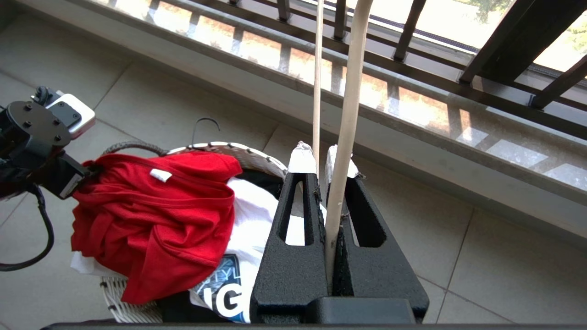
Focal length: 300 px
**Looking at this photo, what's the depth of pixel (258, 91) in cm?**
about 78.2 centimeters

**depth from camera for pixel (452, 285)
Answer in cm.**
about 71.7 centimeters

**How far from pixel (258, 91) is pixel (154, 185) in cm?**
about 42.7 centimeters

**What's the as-the-crow-flies distance from pixel (424, 186) to pixel (191, 113) in cm?**
about 72.2 centimeters

**Distance of pixel (402, 234) from the lens in cm?**
about 77.1 centimeters

